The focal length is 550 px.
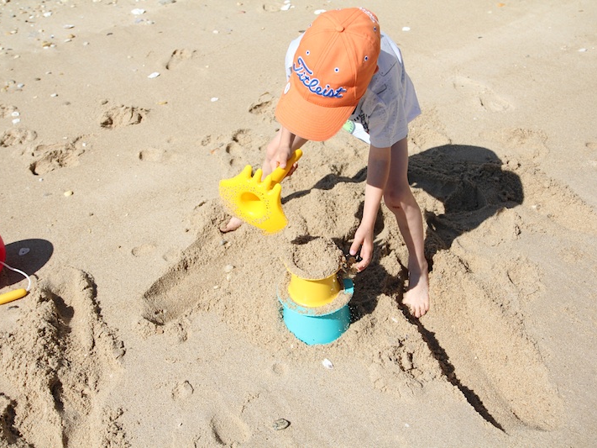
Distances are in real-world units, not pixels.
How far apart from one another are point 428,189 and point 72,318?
6.81ft

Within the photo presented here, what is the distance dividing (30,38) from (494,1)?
4306 mm

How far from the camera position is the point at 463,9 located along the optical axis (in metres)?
5.27

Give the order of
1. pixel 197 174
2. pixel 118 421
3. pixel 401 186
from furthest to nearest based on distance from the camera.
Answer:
pixel 197 174 > pixel 401 186 > pixel 118 421

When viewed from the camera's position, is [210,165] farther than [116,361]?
Yes

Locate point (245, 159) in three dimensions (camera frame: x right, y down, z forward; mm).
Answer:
(-328, -401, 3431)

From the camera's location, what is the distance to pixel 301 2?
535 centimetres

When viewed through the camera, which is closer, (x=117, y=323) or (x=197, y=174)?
(x=117, y=323)

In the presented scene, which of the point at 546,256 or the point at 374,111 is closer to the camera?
the point at 374,111

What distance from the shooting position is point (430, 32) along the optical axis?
4.89 meters

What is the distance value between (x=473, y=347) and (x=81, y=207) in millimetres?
2223

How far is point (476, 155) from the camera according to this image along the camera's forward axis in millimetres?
3561

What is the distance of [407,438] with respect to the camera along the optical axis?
2100mm

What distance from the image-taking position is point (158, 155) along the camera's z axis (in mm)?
3490

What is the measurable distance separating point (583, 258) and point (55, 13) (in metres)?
4.84

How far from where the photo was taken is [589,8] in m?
5.25

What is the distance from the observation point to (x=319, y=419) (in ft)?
7.16

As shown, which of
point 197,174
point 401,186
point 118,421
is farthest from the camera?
point 197,174

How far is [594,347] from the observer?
95.9 inches

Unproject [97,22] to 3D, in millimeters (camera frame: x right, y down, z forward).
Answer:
(-1807, -1814, 4979)

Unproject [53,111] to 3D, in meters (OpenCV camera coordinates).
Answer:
(-1.72, -0.79, 3.88)

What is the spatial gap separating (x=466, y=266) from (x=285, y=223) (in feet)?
3.24

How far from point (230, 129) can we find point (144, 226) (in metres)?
1.02
